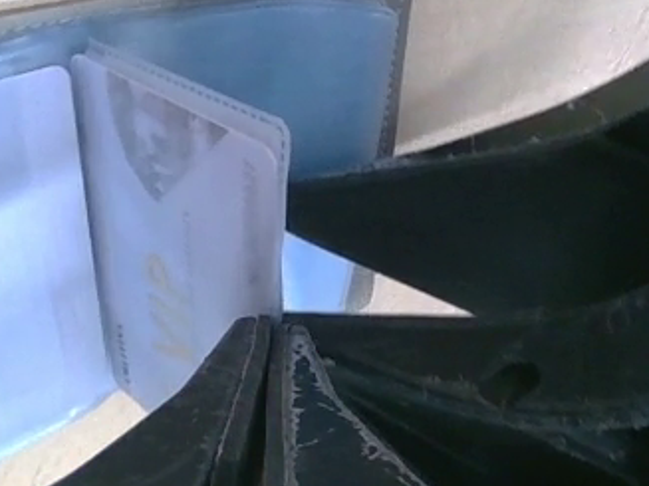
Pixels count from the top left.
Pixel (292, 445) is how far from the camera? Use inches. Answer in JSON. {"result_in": 3.6}
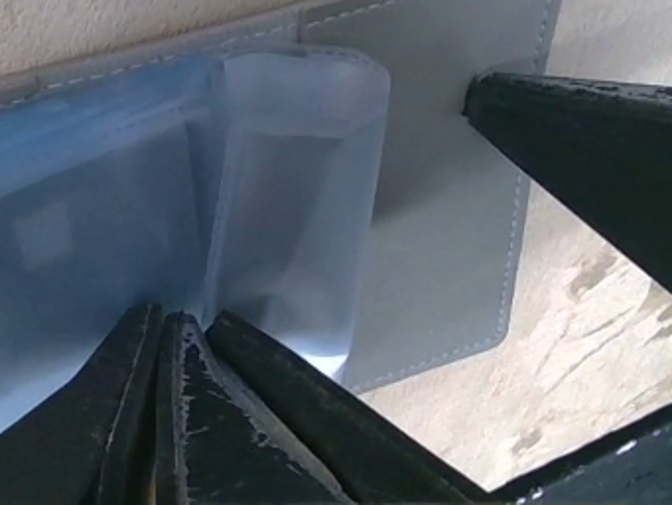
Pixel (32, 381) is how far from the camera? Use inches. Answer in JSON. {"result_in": 5.9}
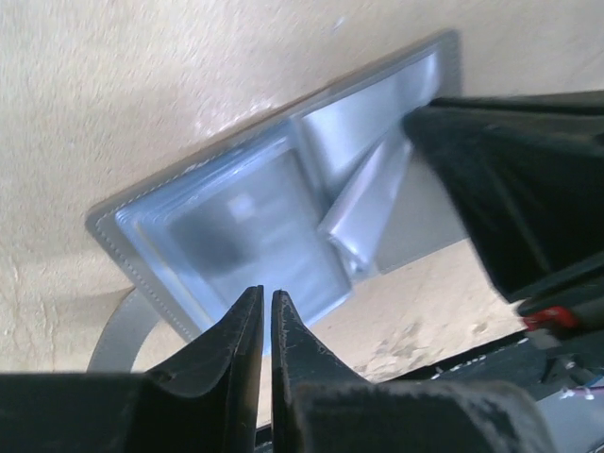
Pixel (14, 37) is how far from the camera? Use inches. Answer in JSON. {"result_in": 4.2}
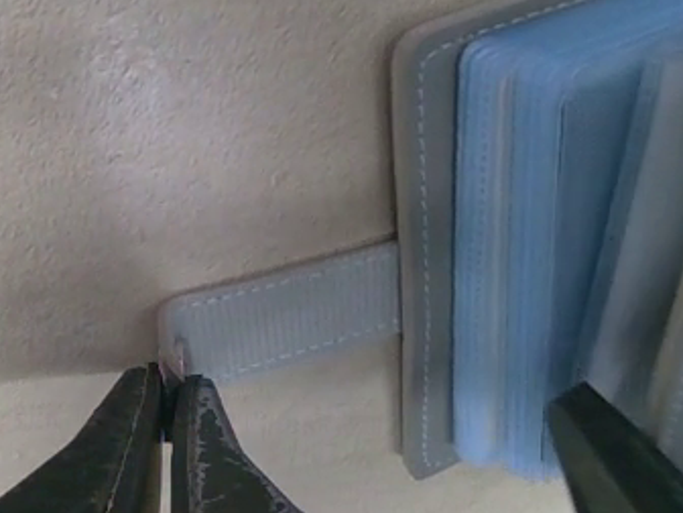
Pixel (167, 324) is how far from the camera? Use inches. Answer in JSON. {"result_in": 5.9}
